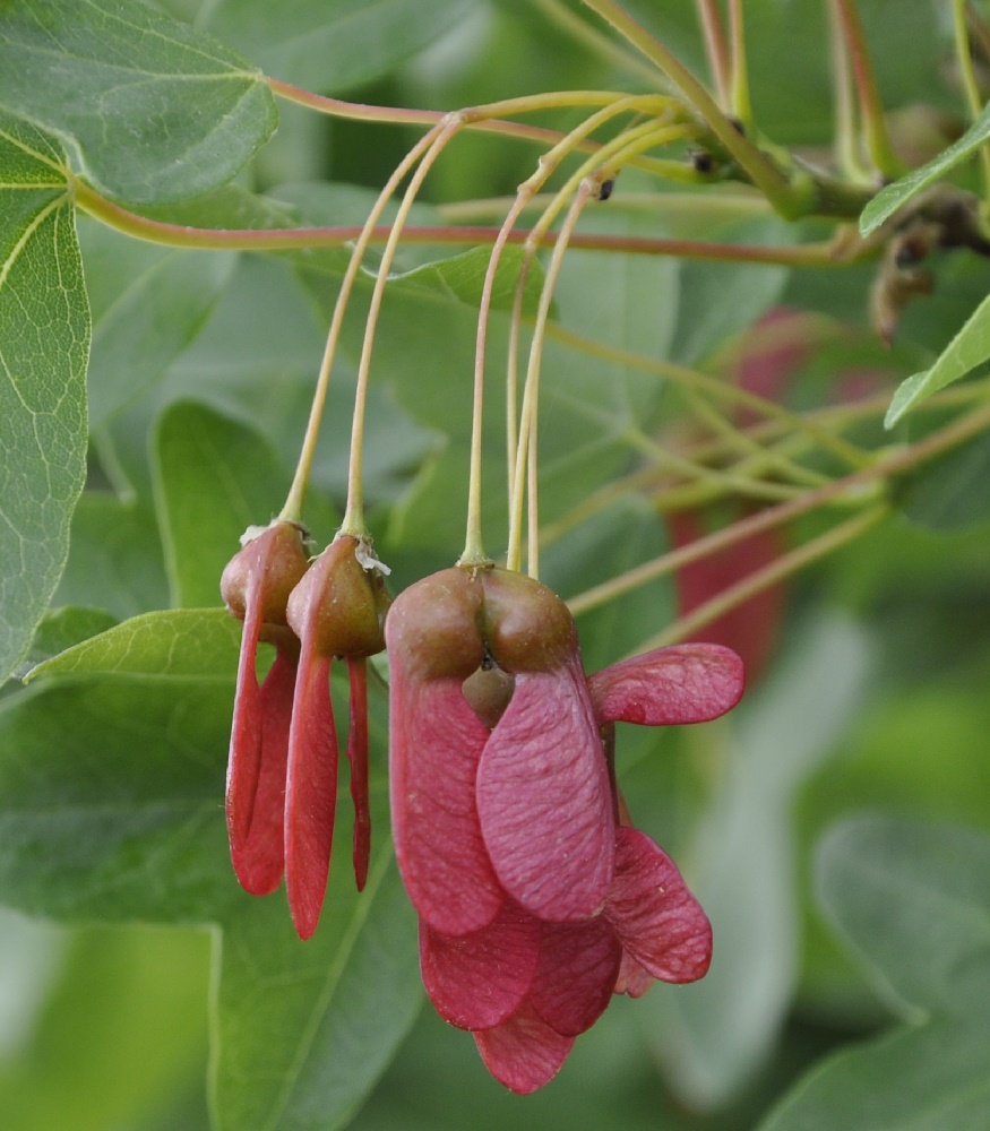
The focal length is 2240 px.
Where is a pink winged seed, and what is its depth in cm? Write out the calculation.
Pixel: (310, 793)
Endpoints: (306, 938), (310, 646)
Apparent size = √((310 - 306)² + (938 - 646)²) = 292 px
Real size ≈ 1.5 cm
Depth = focal length · real size / apparent size = 2240 · 1.5 / 292 = 11.5 cm
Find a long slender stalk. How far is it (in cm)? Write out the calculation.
Pixel: (446, 236)
Endpoints: (72, 197), (870, 253)
Apparent size = √((870 - 72)² + (253 - 197)²) = 800 px
Real size ≈ 5.0 cm
Depth = focal length · real size / apparent size = 2240 · 5.0 / 800 = 14.0 cm
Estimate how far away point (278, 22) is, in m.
0.172
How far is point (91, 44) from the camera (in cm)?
12.7
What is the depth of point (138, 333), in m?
0.161
